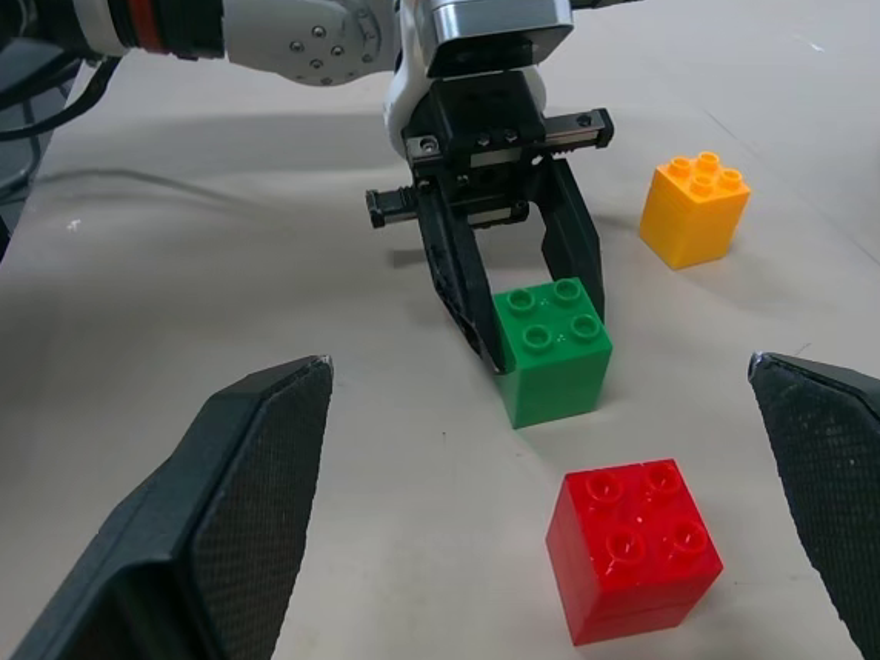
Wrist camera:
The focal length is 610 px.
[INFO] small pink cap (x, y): not in this picture
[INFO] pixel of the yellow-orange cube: (697, 208)
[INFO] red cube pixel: (634, 546)
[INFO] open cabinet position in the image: not found
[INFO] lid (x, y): not visible
